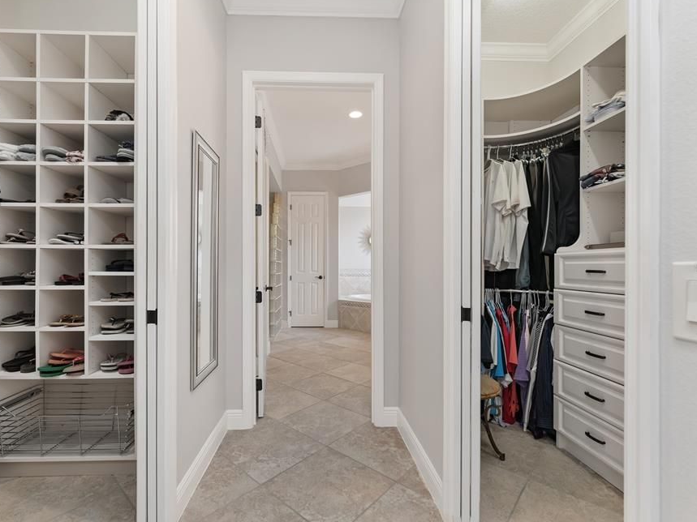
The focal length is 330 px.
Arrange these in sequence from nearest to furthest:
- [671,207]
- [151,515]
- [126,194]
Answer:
[671,207] < [151,515] < [126,194]

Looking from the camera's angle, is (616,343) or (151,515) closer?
(151,515)

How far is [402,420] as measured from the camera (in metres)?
2.21

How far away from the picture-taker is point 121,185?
2.05 meters

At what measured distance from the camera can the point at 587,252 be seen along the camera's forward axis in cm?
194

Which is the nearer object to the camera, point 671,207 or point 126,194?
point 671,207

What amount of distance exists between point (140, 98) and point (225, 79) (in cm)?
107

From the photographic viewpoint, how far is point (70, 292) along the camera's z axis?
1.91 m

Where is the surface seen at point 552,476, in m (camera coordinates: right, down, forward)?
(1.08, 1.15, 1.84)

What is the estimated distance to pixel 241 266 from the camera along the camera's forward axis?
7.32ft

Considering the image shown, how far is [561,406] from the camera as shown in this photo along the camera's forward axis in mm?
2090

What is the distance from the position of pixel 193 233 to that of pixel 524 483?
214cm

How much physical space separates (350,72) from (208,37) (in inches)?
37.0

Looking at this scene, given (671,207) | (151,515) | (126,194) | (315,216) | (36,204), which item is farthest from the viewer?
(315,216)

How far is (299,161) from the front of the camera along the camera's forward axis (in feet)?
19.1

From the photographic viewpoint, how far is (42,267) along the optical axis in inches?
66.8

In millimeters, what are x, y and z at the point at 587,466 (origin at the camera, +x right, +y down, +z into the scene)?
(1322, 1153, 1945)

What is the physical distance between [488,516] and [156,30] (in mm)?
2539

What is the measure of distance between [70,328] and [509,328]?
2.69m

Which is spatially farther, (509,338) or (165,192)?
(509,338)

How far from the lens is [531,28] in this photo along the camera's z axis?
262 cm

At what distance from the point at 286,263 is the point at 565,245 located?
14.8ft

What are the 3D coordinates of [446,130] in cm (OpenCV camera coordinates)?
(43, -58, 152)
